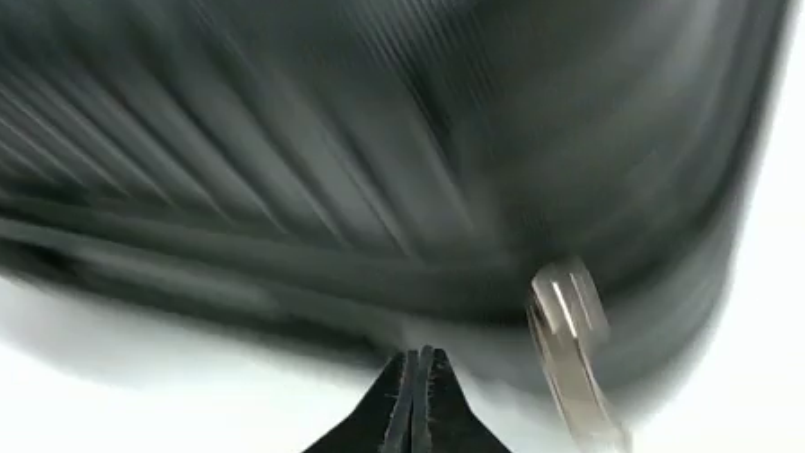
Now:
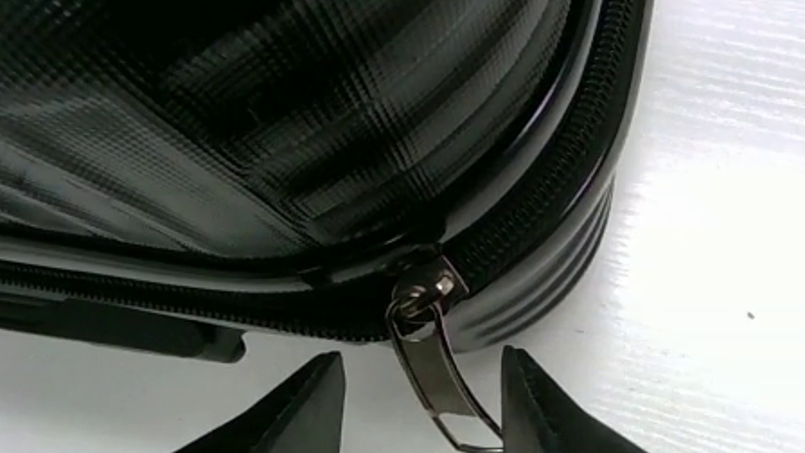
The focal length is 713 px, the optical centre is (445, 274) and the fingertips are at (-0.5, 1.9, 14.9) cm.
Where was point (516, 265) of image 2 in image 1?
[638, 285]
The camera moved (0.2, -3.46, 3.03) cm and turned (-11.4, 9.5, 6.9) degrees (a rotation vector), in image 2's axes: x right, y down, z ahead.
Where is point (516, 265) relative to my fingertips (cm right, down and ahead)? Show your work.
Same point in image 1: (638, 285)
Lens distortion: small
Corrected for the turn = (638, 285) rotated by (11.4, -9.5, -6.9) degrees = (509, 127)
Disparity in y = 127 - 265 = -138 px
Pixels from centre = 127 - 274 = -147 px
Depth = (focal length * move down - pixels from centre * move ahead) / disparity = (713 * (-3.46) - (-147) * 3.03) / (-138) = (-2466.98 - (-445.41)) / (-138) = -2021.57 / (-138) = 14.6 cm
Right of the camera = (x - centre x) * depth / focal length = (516 - 445) * 14.6 / 713 = 1.5 cm
Down from the camera = (y - centre y) * depth / focal length = (265 - 274) * 14.6 / 713 = -0.2 cm
From the fingertips = (right, down, depth) - fingertips = (1.5, -0.2, 14.6) - (-0.5, 1.9, 14.9) = (2.0, -2.1, -0.3) cm
Between the fingers? maybe
